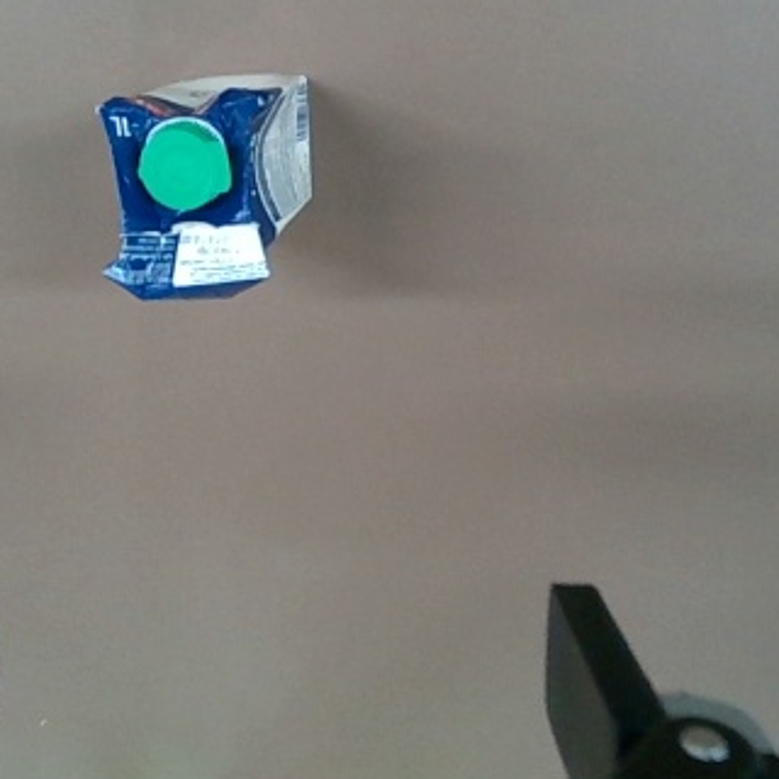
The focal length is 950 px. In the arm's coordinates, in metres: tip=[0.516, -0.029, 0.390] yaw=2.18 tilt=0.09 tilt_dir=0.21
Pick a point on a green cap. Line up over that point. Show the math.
Green cap: at (186, 169)
Going straight down, the gripper lands at: (342, 229)
Gap right in the picture ≈ -0.051 m
Gap up in the picture ≈ 0.056 m
Picture right, in the arm's axes = (cos(yaw), sin(yaw)) = (cos(2.18), sin(2.18)) = (-0.572, 0.820)
Picture up, in the arm's axes = (-sin(yaw), cos(yaw)) = (-0.820, -0.572)
Move = gap right · picture right + gap up · picture up = -0.051 · (-0.572, 0.820) + 0.056 · (-0.820, -0.572) = (-0.017, -0.074) m
New position = tip + move = (0.516, -0.029) + (-0.017, -0.074) = (0.499, -0.103) m
Length of the move = √((-0.017)² + (-0.074)²) = 0.076 m
Lined up already (within 0.02 m)? 0.076 ≥ 0.02, so no
